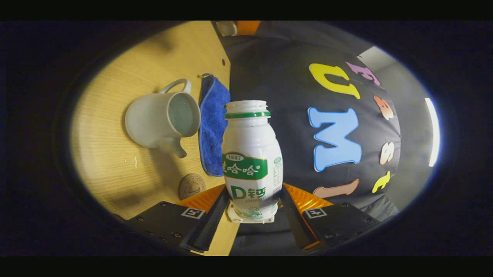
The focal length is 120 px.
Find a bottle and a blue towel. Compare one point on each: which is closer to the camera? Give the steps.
Bottle: pixel (252, 157), depth: about 9.3 cm
Blue towel: pixel (209, 137), depth: about 29.2 cm
Compare the depths: 9.3 < 29.2
Closer to the camera: bottle
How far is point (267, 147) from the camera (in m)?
0.097
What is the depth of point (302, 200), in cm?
9.2
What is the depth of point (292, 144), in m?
0.527
